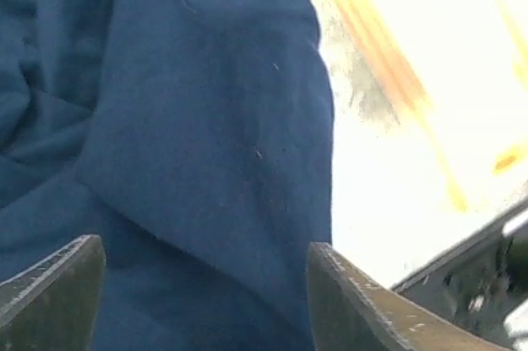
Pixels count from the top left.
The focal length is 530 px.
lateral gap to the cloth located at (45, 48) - Left by 5.2 inches
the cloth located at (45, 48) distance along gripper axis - 9.9 inches
